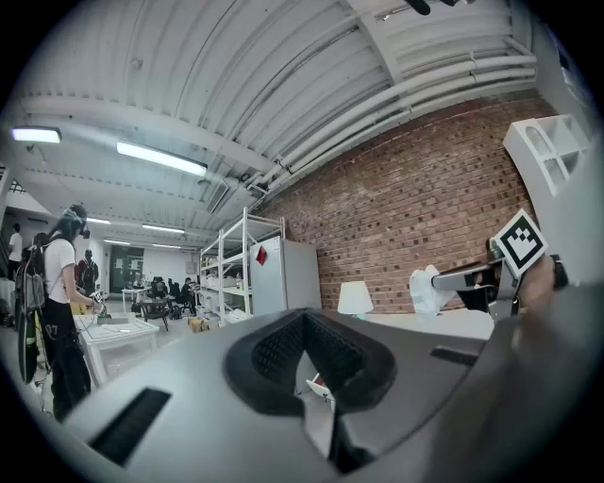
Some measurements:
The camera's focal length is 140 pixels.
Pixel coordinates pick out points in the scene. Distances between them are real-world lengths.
A straight line from point [300, 122] to point [209, 195] would be 237 centimetres long.
From the lens, point [278, 282] is about 115 centimetres away.
When point [297, 217] and point [209, 195] are compared by camera distance, the farther is point [209, 195].
Measured from the camera, point [237, 173] sits behind point [289, 172] by 39 centimetres.
For point [300, 122] versus point [415, 148], closer to the camera is point [415, 148].
distance from point [297, 217] to point [289, 172] is roughly 63 centimetres
